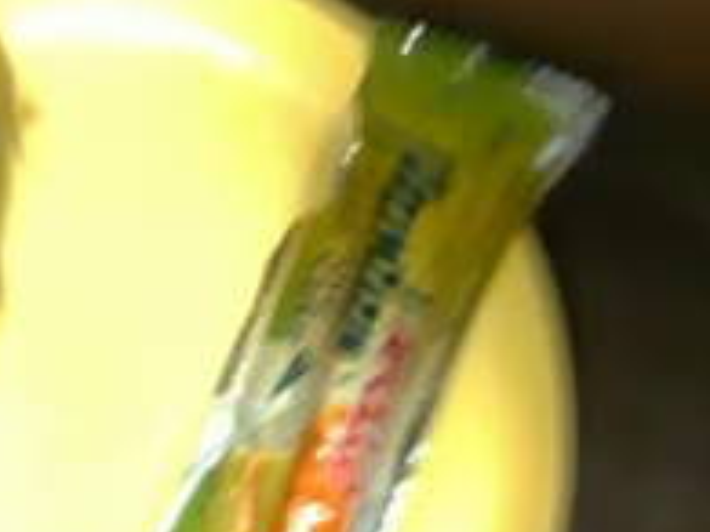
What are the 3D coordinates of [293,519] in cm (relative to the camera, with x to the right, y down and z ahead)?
(-1.1, 4.4, 20.8)

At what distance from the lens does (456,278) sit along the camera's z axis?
20.7 cm

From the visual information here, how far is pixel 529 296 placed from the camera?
215 mm

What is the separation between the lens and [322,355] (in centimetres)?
20.5

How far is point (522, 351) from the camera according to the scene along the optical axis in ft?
0.713

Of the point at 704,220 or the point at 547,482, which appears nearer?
the point at 547,482

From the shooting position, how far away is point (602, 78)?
0.247 metres

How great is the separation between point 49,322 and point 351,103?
7.5 centimetres

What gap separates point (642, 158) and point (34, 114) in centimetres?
12.2

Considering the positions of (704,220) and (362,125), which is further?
(704,220)

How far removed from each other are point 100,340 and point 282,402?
1.85 inches

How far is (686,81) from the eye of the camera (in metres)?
0.248

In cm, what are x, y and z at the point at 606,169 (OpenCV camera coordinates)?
(4.9, -1.9, 24.3)

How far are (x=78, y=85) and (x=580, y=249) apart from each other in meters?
0.105

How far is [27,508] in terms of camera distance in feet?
0.743

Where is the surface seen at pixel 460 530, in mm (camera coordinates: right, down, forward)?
(19, 48, 222)

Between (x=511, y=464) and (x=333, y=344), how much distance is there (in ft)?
0.133

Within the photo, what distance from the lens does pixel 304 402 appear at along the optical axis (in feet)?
0.673

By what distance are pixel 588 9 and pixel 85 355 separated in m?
0.124

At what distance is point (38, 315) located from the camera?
232 mm
